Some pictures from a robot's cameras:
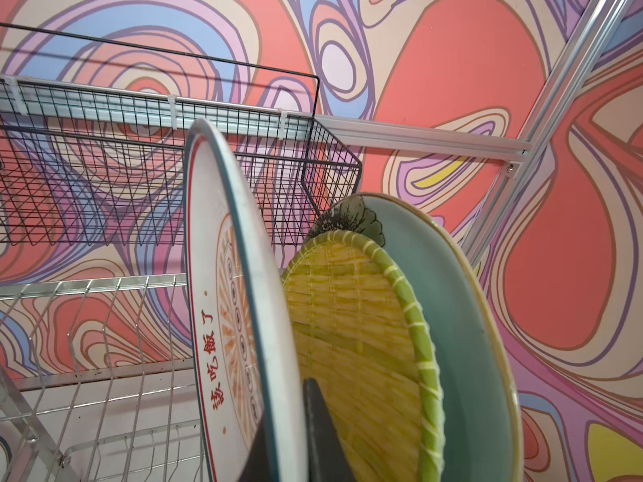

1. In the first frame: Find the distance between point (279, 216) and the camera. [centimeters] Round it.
47 cm
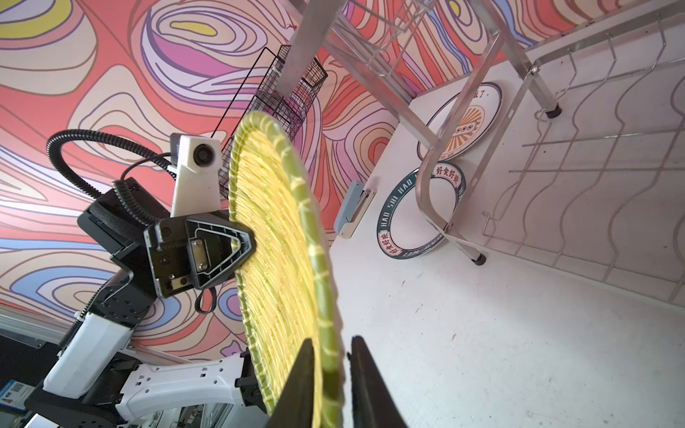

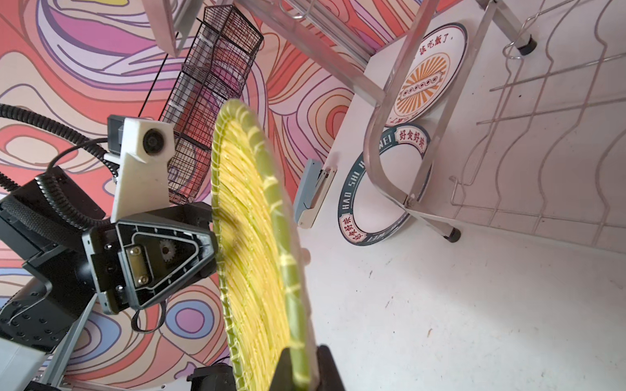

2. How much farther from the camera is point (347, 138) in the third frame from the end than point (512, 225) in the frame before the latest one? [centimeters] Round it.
7 cm
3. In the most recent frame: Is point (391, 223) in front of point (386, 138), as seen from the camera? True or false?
true
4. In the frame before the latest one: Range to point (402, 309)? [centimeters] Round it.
40 cm
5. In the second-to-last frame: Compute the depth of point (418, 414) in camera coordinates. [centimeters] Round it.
30 cm
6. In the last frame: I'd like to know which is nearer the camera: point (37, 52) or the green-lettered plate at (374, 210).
the green-lettered plate at (374, 210)
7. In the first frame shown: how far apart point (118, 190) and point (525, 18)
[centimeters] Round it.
63 cm
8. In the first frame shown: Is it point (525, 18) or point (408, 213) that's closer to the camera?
point (408, 213)
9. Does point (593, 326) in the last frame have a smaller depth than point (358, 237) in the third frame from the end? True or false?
false
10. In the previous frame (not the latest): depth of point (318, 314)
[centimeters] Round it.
7 cm
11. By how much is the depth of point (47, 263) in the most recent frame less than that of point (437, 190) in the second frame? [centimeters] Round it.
22 cm
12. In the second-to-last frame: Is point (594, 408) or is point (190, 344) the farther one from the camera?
point (190, 344)
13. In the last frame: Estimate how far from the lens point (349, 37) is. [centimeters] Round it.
76 cm
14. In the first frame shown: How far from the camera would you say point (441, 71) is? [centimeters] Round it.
43 cm
